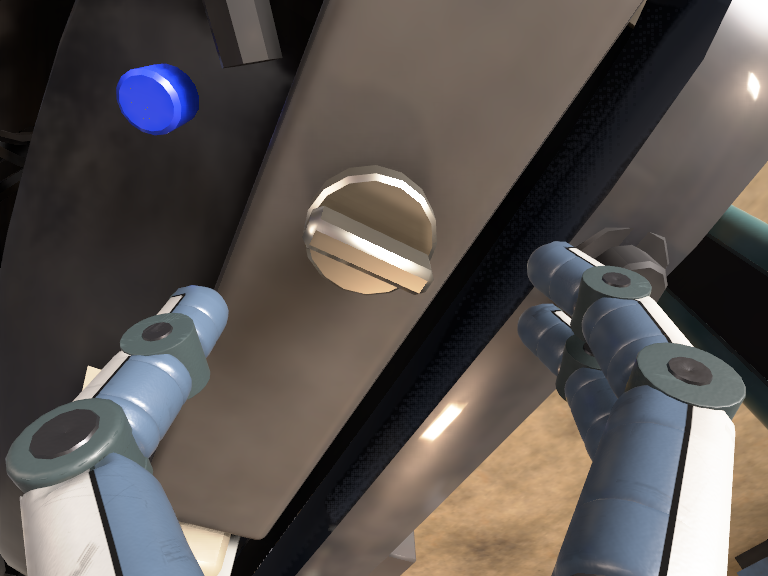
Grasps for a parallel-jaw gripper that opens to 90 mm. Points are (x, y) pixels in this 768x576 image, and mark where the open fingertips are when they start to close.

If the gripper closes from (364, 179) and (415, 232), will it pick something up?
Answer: No

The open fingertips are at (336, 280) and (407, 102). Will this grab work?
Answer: Yes

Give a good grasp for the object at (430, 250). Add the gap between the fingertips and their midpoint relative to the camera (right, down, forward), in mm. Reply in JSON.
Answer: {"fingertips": [[275, 173], [460, 259]], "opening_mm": 83, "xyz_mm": [-4, -28, 174]}

